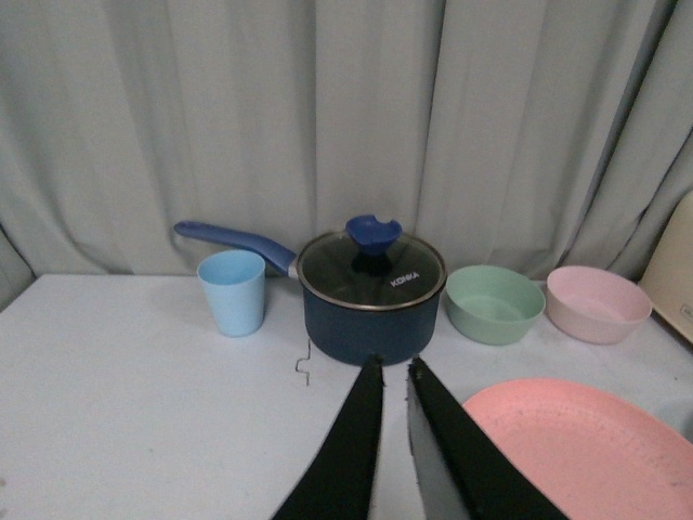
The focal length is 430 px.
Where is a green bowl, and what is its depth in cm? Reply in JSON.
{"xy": [494, 303], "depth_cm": 57.6}
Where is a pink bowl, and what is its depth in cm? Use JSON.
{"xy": [596, 306], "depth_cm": 57.8}
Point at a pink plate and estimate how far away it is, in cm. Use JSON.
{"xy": [602, 459], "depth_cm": 37.7}
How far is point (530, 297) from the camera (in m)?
0.542
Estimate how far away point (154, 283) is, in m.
0.607
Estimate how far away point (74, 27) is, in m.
0.411
